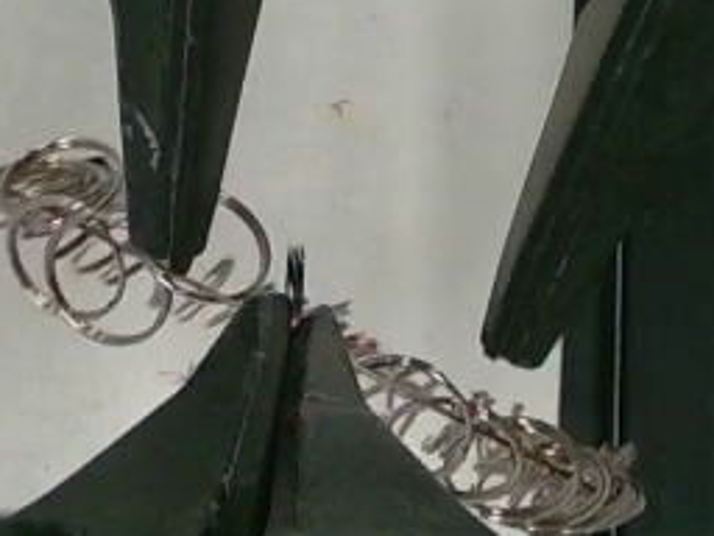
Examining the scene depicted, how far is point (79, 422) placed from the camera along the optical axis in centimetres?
48.2

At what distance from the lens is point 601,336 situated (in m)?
0.494

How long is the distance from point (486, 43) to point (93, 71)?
0.610ft

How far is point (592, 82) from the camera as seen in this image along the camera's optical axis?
0.425ft

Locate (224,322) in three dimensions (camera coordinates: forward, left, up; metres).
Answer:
(0.491, 0.059, -0.024)

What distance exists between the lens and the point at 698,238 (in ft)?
1.640

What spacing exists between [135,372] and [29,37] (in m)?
0.168

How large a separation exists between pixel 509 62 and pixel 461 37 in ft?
0.083

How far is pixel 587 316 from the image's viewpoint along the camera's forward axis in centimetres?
49.7

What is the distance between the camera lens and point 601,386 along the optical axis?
1.606ft

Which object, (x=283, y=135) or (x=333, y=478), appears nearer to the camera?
(x=333, y=478)

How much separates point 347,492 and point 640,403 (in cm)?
42.3

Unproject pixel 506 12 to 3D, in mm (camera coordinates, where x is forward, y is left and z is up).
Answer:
(518, -71, 122)

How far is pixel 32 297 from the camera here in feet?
1.611

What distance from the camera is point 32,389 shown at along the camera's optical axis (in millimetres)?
484

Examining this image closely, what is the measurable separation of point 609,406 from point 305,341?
1.252ft

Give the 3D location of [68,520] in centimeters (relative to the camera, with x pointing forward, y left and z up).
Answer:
(7.7, 2.0, -1.8)

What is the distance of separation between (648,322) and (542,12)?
15.3 centimetres

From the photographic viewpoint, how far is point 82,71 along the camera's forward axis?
0.510 m
